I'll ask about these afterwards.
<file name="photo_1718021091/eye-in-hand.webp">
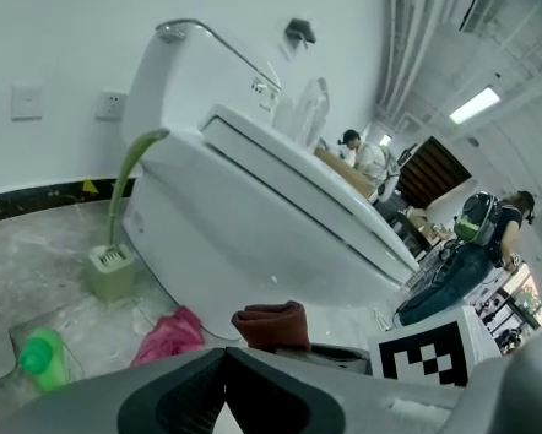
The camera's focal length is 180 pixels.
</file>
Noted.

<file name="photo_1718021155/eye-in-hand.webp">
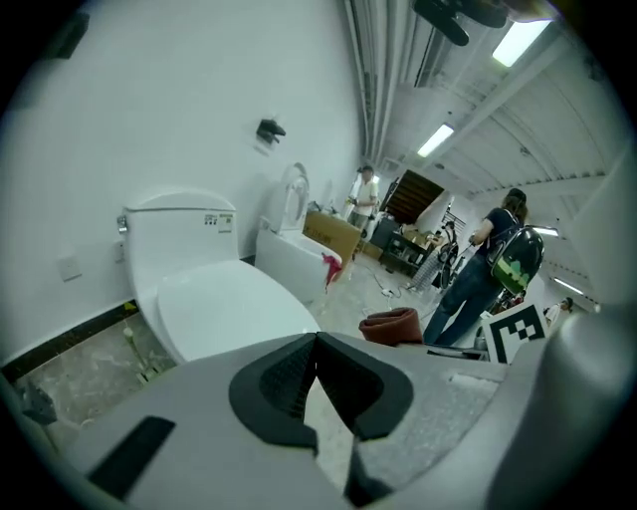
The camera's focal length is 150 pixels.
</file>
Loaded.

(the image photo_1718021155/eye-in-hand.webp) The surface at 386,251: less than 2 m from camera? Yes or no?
No.
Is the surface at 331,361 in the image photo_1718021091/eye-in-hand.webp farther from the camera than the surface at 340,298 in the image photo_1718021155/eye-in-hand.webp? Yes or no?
No.
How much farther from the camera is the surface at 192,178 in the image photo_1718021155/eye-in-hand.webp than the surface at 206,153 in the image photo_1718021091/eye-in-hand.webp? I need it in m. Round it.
0.29 m.
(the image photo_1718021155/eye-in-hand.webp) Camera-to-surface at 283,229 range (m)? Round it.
1.07 m.
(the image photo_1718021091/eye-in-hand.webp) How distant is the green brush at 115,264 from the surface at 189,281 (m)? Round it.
0.18 m.
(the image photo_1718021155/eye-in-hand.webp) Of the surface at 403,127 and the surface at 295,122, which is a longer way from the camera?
The surface at 403,127.
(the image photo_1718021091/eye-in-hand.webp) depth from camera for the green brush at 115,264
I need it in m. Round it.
0.30 m.
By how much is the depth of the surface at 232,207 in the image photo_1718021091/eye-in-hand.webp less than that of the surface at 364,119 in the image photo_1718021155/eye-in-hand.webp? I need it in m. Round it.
1.80 m.
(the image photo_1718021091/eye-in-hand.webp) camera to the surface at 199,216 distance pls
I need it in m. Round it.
0.31 m.
